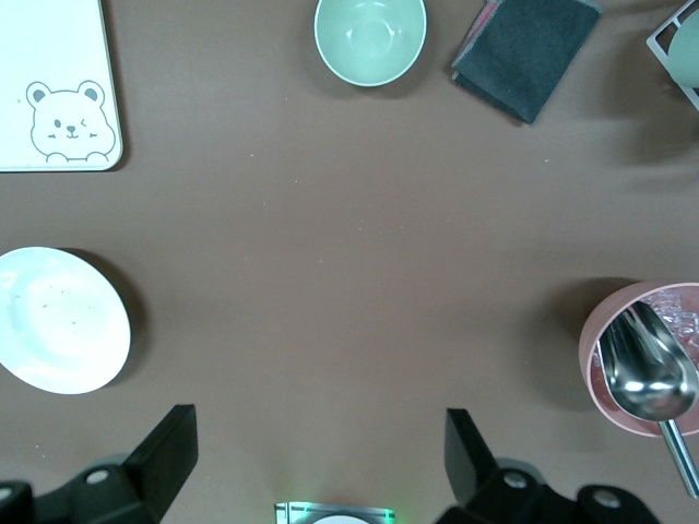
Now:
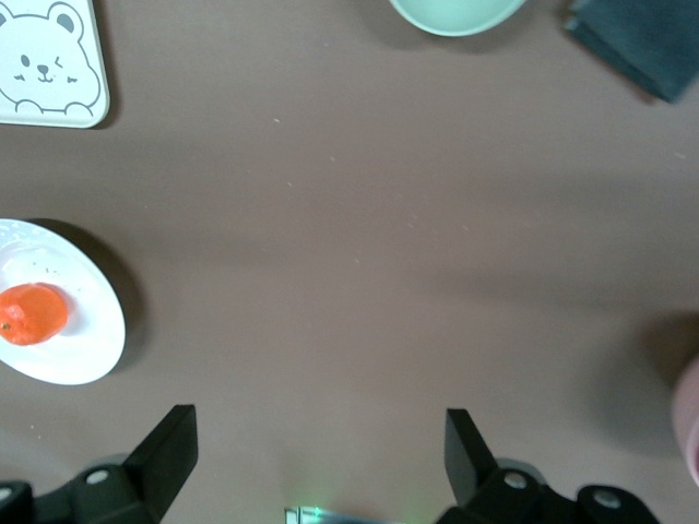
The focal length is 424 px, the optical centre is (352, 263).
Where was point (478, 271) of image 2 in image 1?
[416, 261]
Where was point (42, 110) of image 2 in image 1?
[67, 160]
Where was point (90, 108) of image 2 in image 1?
[106, 155]
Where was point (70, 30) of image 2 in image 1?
[94, 99]
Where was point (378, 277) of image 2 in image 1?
[339, 274]
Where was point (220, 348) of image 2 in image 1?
[211, 350]
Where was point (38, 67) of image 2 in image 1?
[67, 127]
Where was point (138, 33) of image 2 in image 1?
[145, 98]
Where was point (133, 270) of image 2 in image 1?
[137, 285]
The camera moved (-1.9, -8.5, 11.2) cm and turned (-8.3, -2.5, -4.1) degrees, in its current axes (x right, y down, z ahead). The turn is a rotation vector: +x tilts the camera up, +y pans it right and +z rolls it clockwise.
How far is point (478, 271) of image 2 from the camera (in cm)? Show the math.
Same point in image 1: (416, 261)
Lens distortion: small
With the camera's turn undone = (416, 261) rotated by (8.3, 2.5, 4.1) degrees = (438, 204)
Shift in y = 204 − 271 = -67 px
Pixels from centre = 204 − 263 = -59 px
Depth = (focal length × move down − pixels from centre × move ahead) ÷ shift = (424 × (-8.5) − (-59) × 11.2) ÷ (-67) = (-3604 − (-660.8)) ÷ (-67) = -2943.2 ÷ (-67) = 43.9 cm
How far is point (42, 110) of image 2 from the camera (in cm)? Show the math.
Same point in image 1: (67, 160)
Lens distortion: small
With the camera's turn undone = (67, 160) rotated by (8.3, 2.5, 4.1) degrees = (90, 76)
Shift in x = 90 − 42 = 48 px
Pixels from centre = 90 − 352 = -262 px
Depth = (focal length × move right − pixels from centre × move ahead) ÷ shift = (424 × (-1.9) − (-262) × 11.2) ÷ 48 = (-805.6 − (-2934.4)) ÷ 48 = 2128.8 ÷ 48 = 44.4 cm
